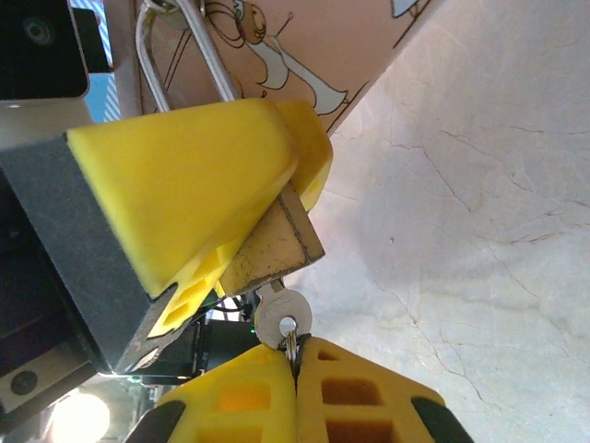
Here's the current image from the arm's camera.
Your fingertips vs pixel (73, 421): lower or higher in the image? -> higher
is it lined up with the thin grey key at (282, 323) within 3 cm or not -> yes
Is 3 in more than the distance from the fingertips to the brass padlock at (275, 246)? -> yes
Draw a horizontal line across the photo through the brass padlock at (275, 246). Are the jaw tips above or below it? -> below
